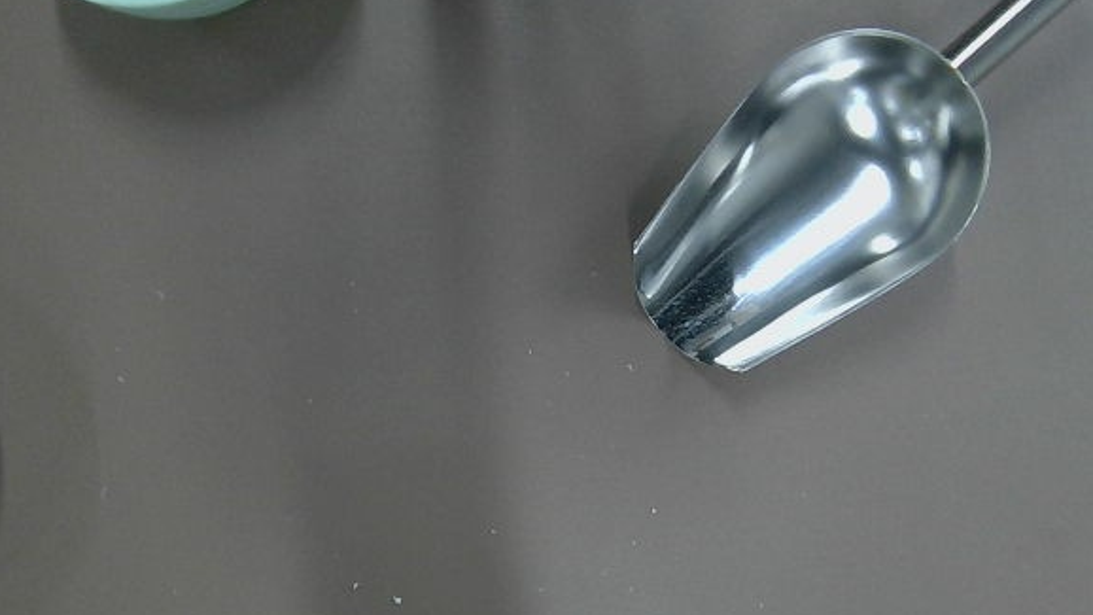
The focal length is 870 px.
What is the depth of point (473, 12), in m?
0.381
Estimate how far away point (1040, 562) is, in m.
0.376
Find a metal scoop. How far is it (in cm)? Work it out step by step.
Location: (812, 197)
Edges: (809, 44), (978, 199)
Size in the image = sqrt((978 - 809)**2 + (199 - 44)**2) = 229 px
Physical size ~ 8.9 cm
Distance from the camera = focal length * physical size / size in the image = 870 * 8.9 / 229 = 33.8 cm
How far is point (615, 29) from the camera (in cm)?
37.9
